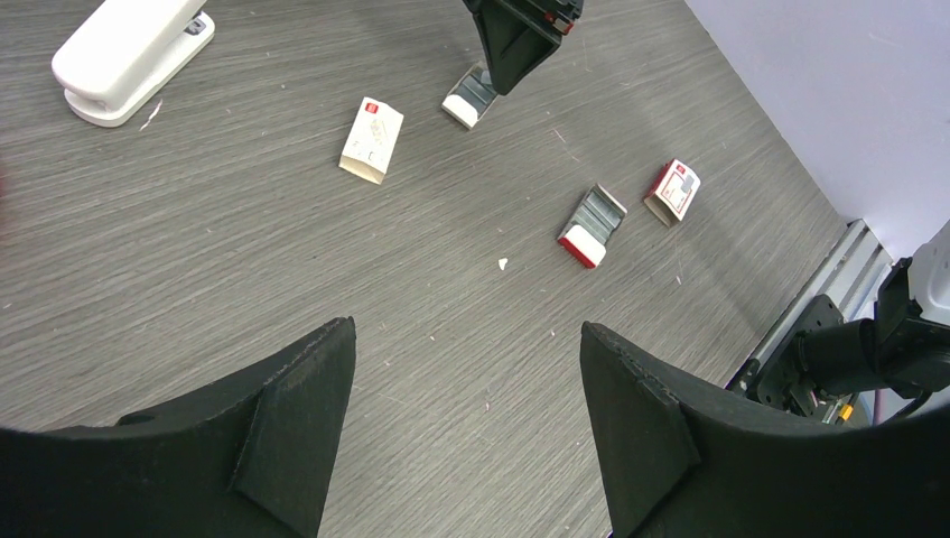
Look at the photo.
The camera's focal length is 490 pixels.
Distance from the claw tips to the white stapler is estimated at 25.2 cm.
The small white box at pixel (371, 140) lies ahead of the gripper tips, along the gripper axis, by 19.5 cm.
Measured against the claw, the small white box at pixel (371, 140) lies left.
